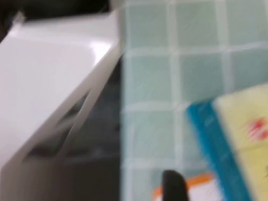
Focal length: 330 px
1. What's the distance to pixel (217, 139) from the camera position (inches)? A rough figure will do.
8 in or so.
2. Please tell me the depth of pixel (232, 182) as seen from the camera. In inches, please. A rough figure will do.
It's roughly 8 in from the lens.
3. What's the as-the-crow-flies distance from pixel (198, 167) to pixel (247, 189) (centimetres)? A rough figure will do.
I'd say 5 cm.
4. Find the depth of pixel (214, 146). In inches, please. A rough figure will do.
8 in.
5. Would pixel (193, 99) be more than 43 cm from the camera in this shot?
no
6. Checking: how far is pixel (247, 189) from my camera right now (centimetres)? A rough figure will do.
Roughly 20 cm.
